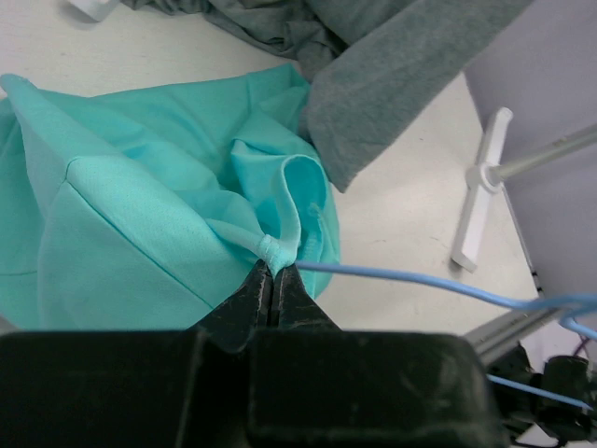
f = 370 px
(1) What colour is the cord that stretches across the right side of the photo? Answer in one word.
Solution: Blue
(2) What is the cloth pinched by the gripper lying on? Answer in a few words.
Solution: A pale, flat surface
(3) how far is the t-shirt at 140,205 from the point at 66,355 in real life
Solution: 143 millimetres.
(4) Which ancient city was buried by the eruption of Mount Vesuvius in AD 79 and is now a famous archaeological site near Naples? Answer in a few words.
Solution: Pompeii
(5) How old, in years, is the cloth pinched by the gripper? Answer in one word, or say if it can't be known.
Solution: Unknown
